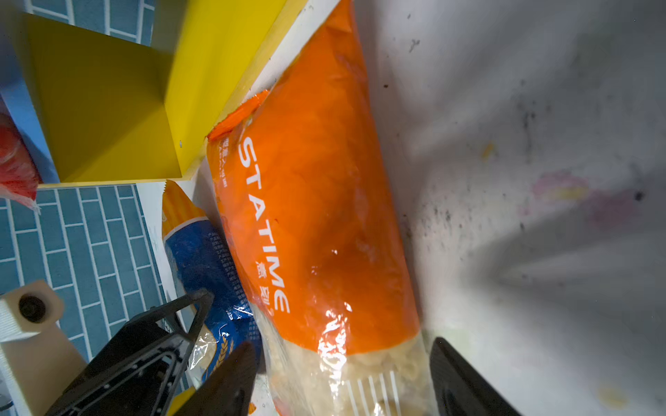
> If the camera had to face the blue pasta bag near (197, 249) squarely, which way would it rotate, left or right?
Left.
> Does the blue pasta bag near (197, 249) come after or before the image centre in a left-to-right scan?
Before.
